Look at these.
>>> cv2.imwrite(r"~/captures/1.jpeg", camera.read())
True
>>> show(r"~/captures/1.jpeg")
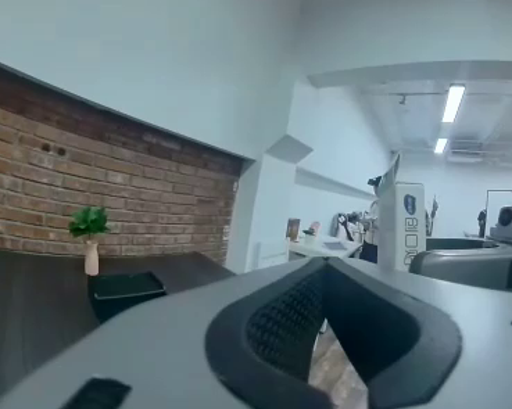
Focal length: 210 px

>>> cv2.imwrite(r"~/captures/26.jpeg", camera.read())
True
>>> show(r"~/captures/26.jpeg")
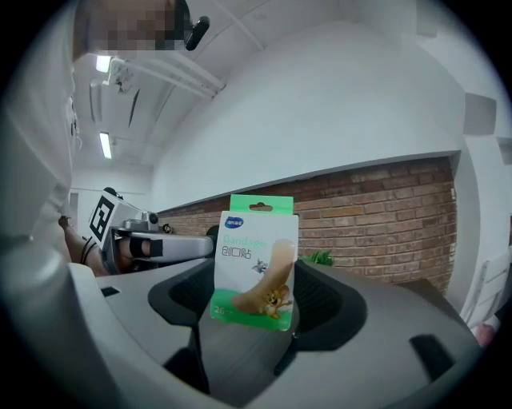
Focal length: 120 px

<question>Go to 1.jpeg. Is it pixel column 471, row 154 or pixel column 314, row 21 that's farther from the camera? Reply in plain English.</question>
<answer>Of pixel column 471, row 154 and pixel column 314, row 21, the more remote from the camera is pixel column 471, row 154.</answer>
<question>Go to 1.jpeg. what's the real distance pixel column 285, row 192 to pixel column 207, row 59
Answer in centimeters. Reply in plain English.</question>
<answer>The estimated distance from pixel column 207, row 59 to pixel column 285, row 192 is 110 cm.</answer>
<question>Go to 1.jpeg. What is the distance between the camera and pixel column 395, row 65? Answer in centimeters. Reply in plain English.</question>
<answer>The depth of pixel column 395, row 65 is 91 cm.</answer>
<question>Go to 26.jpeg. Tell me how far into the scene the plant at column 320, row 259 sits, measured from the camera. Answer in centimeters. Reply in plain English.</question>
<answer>Measured from the camera, the plant at column 320, row 259 is 47 cm away.</answer>
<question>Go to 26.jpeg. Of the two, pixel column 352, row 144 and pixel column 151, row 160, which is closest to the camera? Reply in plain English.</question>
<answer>Looking at pixel column 352, row 144 and pixel column 151, row 160, what sits nearer the lens is pixel column 352, row 144.</answer>
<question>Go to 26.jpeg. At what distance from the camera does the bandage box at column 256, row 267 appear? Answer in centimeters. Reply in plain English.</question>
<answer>The bandage box at column 256, row 267 is at a depth of 9 cm.</answer>
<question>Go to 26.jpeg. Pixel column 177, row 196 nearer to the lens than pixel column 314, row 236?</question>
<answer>No</answer>
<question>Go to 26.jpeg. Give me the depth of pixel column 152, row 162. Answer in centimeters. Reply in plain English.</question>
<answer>Pixel column 152, row 162 appears at a camera distance of 313 cm.</answer>
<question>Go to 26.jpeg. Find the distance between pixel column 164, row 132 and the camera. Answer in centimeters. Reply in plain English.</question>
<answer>In camera coordinates, pixel column 164, row 132 has a depth of 209 cm.</answer>
